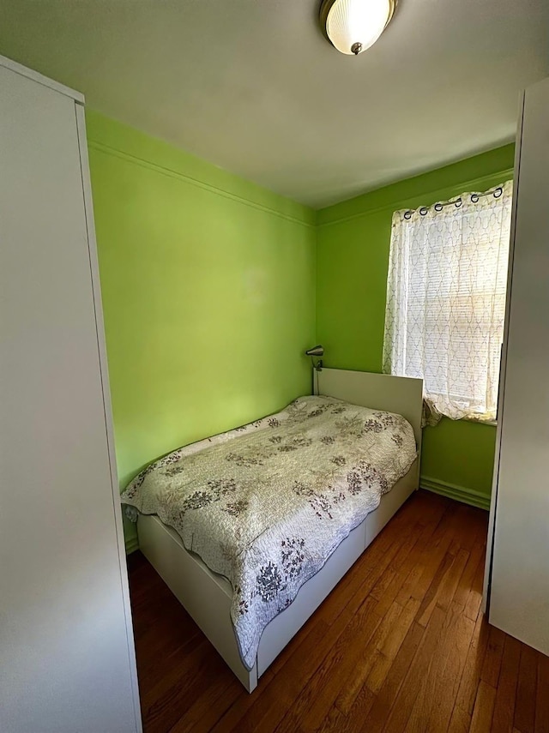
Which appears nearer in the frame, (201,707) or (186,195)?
(201,707)

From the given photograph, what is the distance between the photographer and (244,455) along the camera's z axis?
199cm

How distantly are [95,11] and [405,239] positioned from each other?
2.22 meters

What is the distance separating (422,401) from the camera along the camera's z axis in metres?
2.42

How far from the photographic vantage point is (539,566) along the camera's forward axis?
1298 millimetres

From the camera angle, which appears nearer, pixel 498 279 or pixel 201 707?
pixel 201 707

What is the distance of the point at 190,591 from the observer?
1440mm

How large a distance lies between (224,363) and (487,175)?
92.4 inches

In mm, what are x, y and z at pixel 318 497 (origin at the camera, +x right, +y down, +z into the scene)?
(227, 674, 1532)

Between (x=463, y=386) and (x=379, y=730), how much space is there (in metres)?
2.00

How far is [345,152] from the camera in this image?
6.73 ft

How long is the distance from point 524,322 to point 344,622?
1623mm

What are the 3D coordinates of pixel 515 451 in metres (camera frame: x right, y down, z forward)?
(1.07, 0.37, 1.32)

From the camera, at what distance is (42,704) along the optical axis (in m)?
0.77

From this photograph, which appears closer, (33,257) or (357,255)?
(33,257)

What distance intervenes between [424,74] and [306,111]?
58cm

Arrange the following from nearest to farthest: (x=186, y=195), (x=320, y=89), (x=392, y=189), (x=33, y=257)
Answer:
(x=33, y=257)
(x=320, y=89)
(x=186, y=195)
(x=392, y=189)

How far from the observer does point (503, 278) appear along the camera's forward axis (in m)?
2.05

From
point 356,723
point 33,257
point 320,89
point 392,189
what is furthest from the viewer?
point 392,189

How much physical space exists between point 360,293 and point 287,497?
2034 mm

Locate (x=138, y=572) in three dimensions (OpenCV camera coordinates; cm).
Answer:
(-82, 125, 181)

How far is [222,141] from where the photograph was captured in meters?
1.91

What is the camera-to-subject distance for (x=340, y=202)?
9.43 ft
